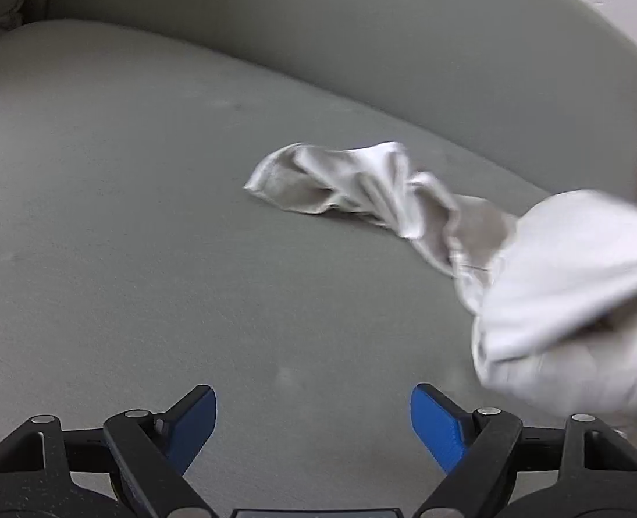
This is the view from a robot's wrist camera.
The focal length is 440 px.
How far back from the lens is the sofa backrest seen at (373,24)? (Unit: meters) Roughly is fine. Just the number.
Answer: 0.43
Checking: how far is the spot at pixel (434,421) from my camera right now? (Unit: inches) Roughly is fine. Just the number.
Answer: 4
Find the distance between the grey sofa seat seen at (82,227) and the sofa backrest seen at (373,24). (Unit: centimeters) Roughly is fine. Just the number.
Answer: 38
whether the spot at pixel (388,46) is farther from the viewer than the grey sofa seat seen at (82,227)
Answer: yep
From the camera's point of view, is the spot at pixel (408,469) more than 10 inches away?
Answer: nope
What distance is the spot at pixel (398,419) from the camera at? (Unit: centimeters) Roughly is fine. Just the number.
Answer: 19
